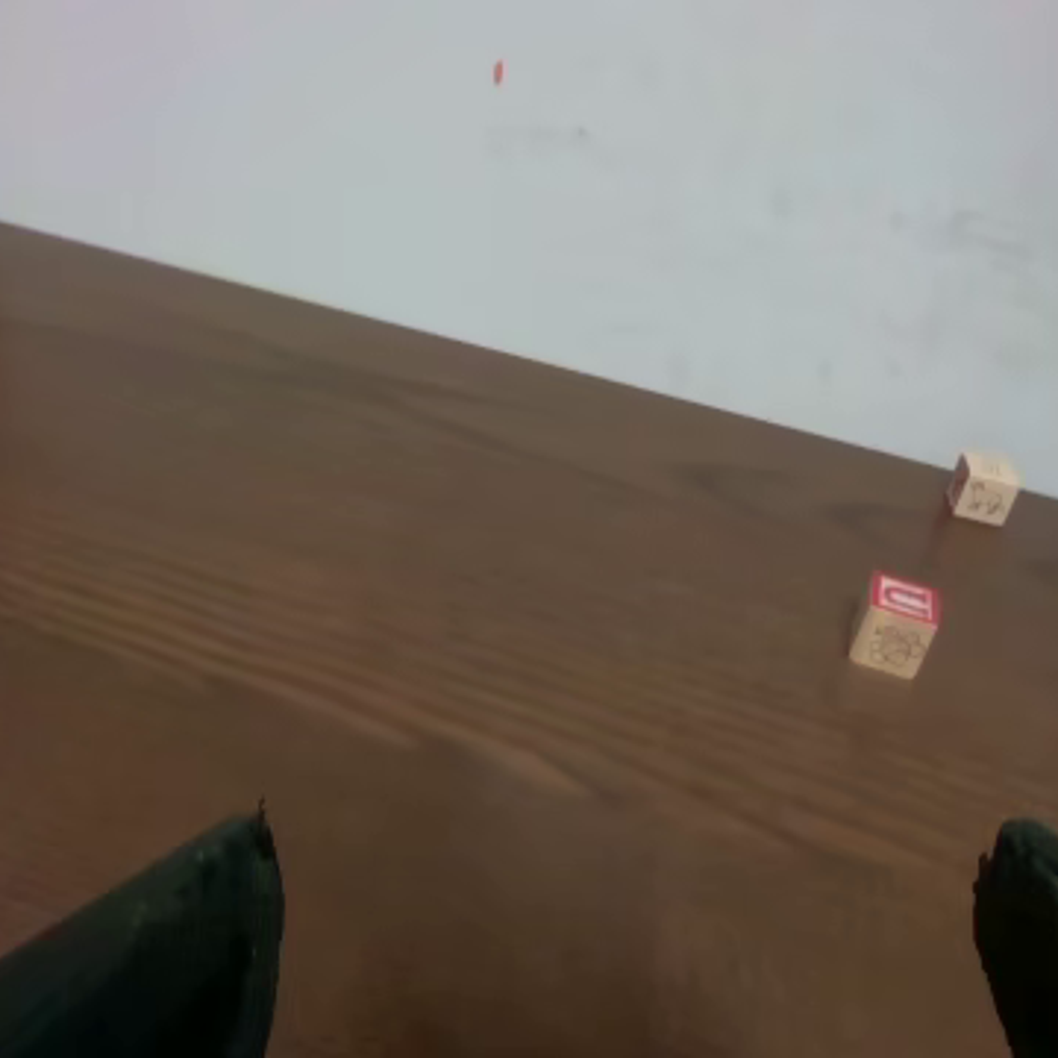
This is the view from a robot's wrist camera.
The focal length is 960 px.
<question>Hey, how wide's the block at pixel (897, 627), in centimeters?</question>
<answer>Roughly 3.0 cm.</answer>
